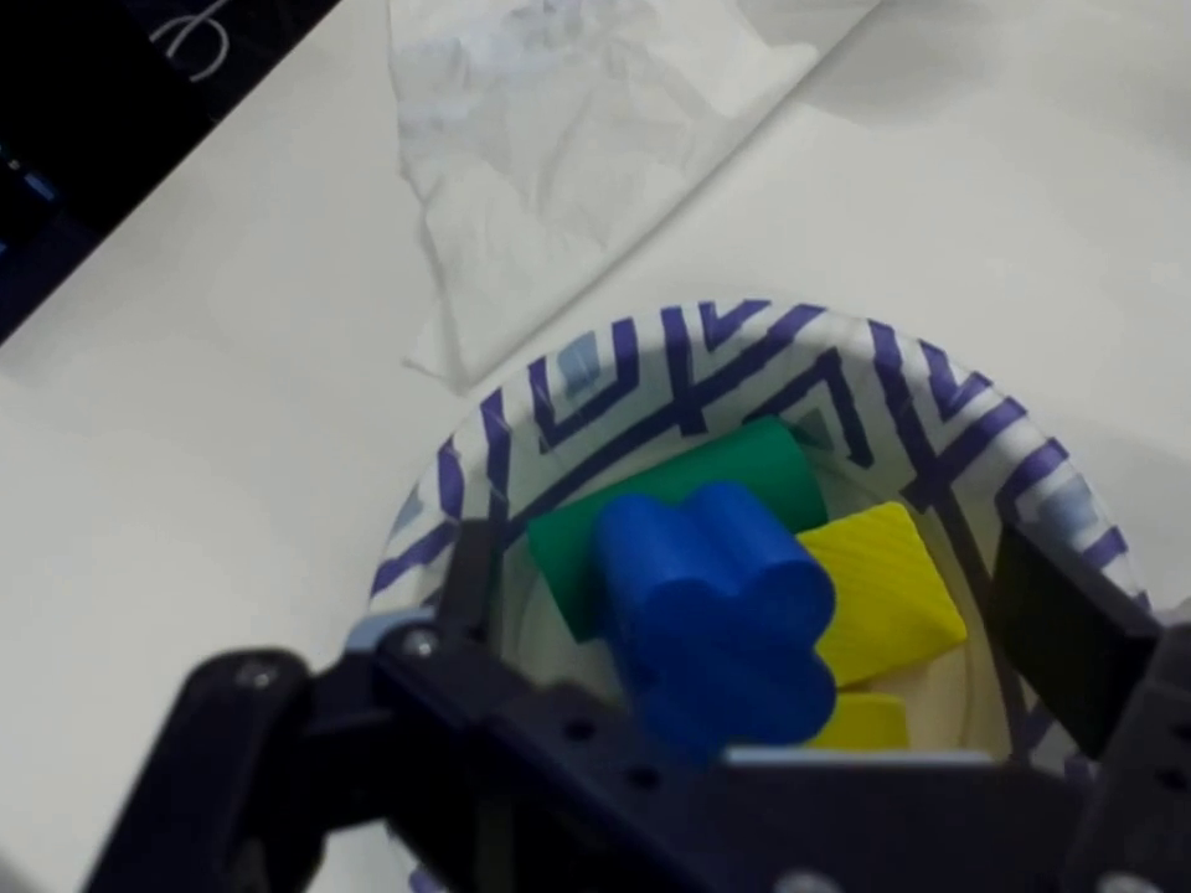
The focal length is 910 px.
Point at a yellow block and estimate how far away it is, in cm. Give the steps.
Pixel: (896, 628)
Endpoints: (848, 516), (900, 667)
Size in pixels = sqrt((900 - 848)^2 + (667 - 516)^2) = 160 px
True size ≈ 3.1 cm
Distance from the camera = focal length * true size / size in pixels = 910 * 3.1 / 160 = 17.6 cm
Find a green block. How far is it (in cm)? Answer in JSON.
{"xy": [752, 457], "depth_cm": 19.6}
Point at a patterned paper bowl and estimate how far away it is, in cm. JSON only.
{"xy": [912, 435], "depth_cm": 19.6}
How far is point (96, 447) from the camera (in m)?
0.26
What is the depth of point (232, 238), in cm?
27.8
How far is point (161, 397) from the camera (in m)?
0.26
